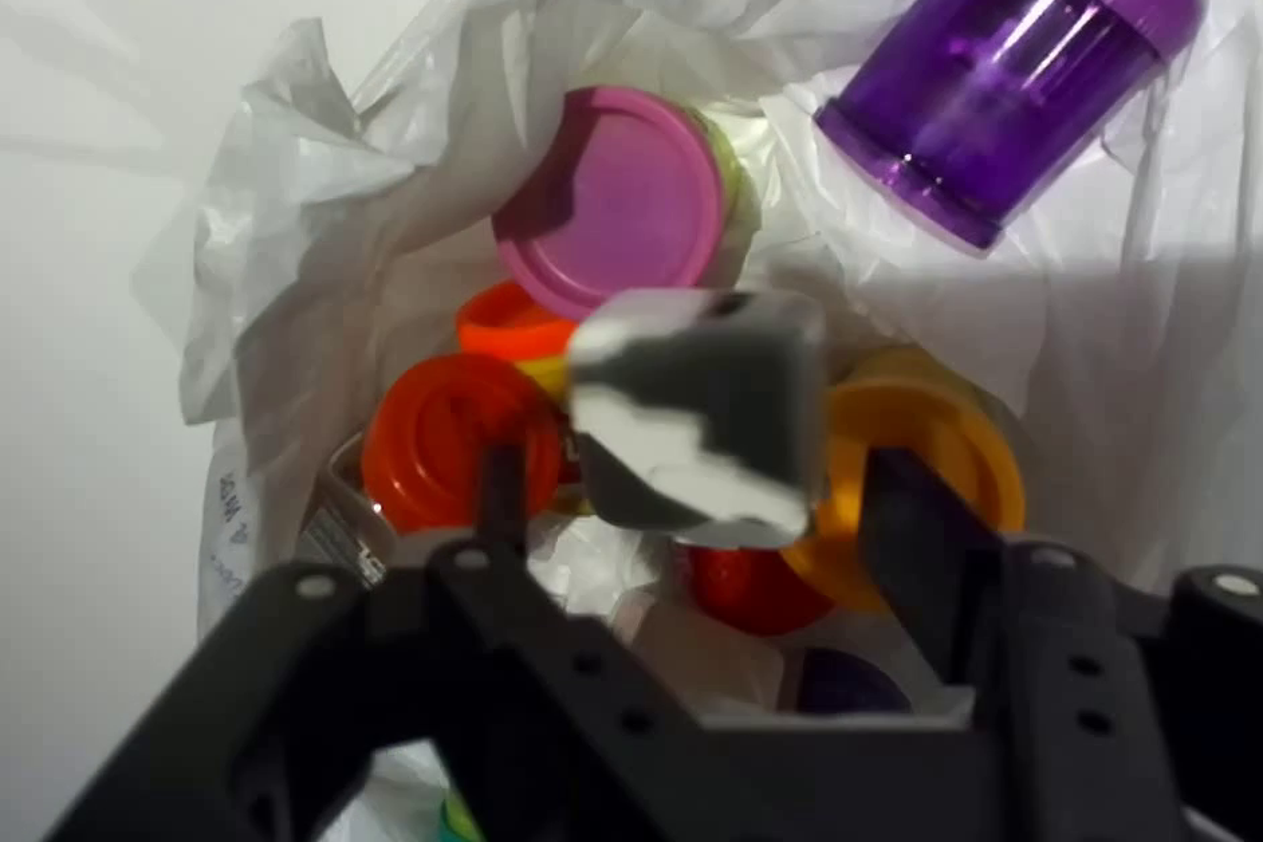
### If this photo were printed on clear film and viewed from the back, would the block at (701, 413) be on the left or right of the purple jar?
right

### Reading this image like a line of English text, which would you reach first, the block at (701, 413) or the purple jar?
the block

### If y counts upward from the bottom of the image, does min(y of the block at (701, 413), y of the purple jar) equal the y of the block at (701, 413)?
yes

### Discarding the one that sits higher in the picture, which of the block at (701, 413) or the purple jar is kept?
the block

